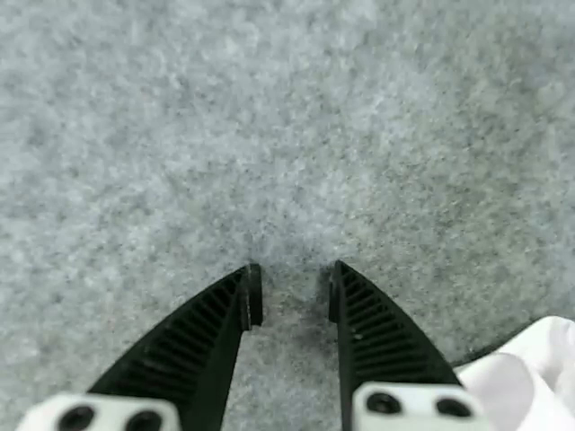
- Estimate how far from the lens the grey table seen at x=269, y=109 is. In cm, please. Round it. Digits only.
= 11
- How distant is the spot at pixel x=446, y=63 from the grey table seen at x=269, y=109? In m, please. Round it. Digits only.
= 0.05
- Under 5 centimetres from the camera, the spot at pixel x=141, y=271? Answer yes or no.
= No
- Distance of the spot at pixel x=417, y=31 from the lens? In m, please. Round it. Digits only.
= 0.11
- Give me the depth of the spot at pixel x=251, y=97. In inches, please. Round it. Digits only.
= 4
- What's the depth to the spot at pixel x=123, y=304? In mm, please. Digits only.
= 124
